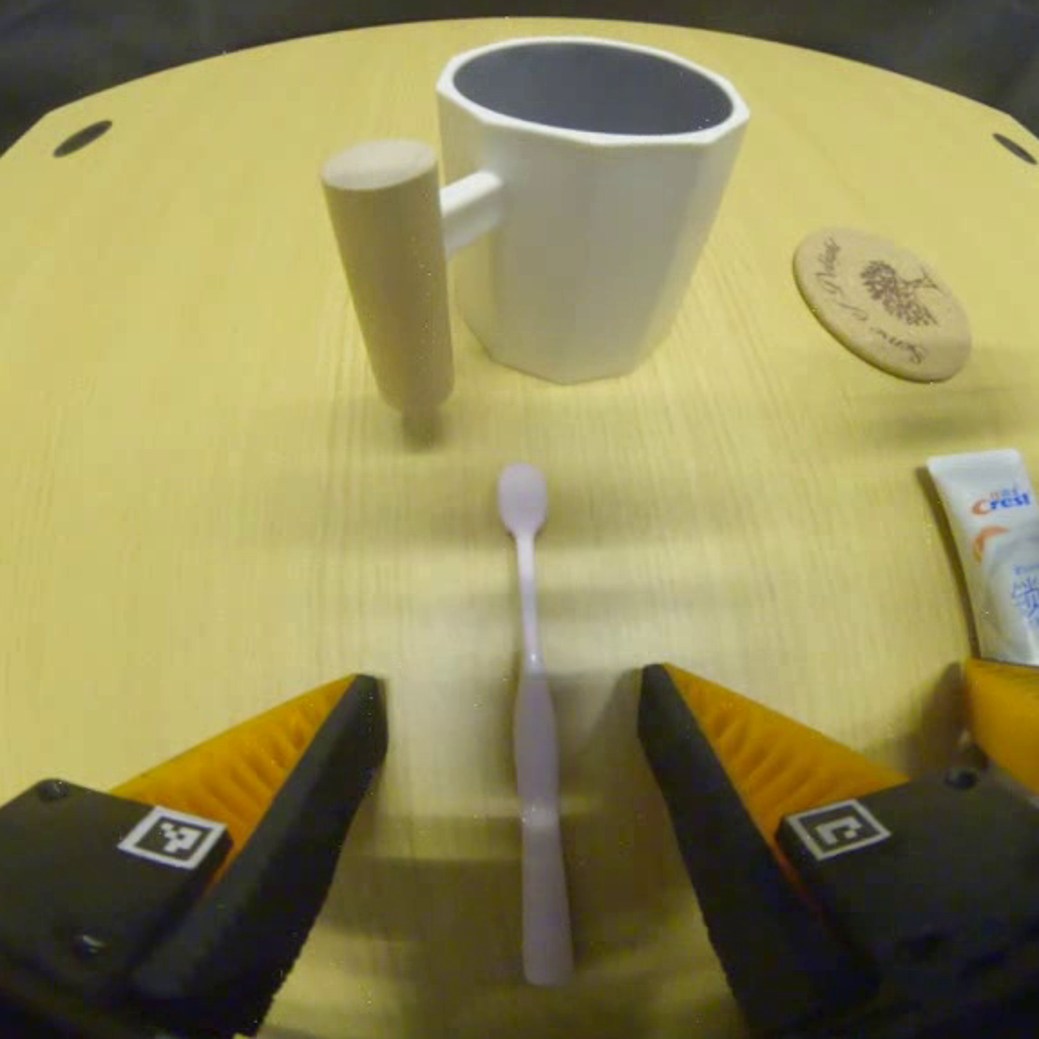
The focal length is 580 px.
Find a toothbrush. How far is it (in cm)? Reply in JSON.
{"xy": [531, 690], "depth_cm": 15.1}
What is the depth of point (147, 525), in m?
0.18
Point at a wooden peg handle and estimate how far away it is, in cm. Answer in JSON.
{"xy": [397, 272], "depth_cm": 12.1}
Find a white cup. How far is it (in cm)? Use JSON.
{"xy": [596, 207], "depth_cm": 13.0}
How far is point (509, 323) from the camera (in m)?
0.18
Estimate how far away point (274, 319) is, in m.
0.23
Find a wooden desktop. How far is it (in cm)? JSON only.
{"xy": [93, 471], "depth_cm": 19.7}
